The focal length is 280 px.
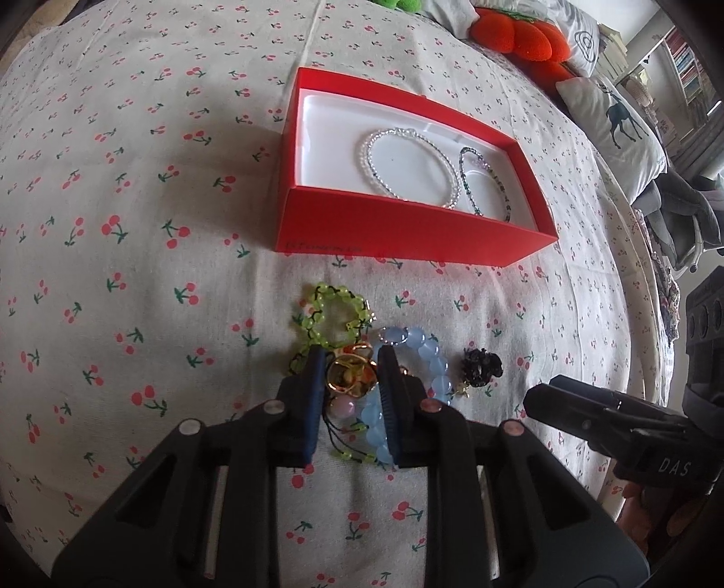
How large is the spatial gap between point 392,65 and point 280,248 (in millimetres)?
253

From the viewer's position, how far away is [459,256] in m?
0.17

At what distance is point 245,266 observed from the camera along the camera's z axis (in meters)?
0.13

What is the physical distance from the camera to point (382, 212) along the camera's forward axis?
0.12 metres

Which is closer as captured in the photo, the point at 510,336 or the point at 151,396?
the point at 151,396

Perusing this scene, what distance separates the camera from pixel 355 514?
105 mm

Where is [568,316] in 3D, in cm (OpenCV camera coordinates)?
(21.5, 3.1, 21.1)

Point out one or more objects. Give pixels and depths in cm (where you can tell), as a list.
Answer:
- red box (407,235): 13.8 cm
- clear bead bracelet (409,158)
- dark bead bracelet (487,180)
- deer-print pillow (620,131)
- gold ornament (350,377): 12.9 cm
- green bead bracelet (332,311)

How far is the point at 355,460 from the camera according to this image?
11.8 cm

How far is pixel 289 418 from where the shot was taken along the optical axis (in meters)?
0.08

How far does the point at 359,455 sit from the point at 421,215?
11.9 centimetres

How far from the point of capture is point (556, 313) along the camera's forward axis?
203 millimetres

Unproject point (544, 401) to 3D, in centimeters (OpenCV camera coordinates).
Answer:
(9.6, 5.7, 10.4)

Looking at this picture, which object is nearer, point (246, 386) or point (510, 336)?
point (246, 386)

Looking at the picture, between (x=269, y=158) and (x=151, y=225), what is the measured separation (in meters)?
0.08

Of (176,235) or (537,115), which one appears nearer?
(176,235)

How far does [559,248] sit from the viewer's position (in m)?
0.24

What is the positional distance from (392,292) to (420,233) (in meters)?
0.04
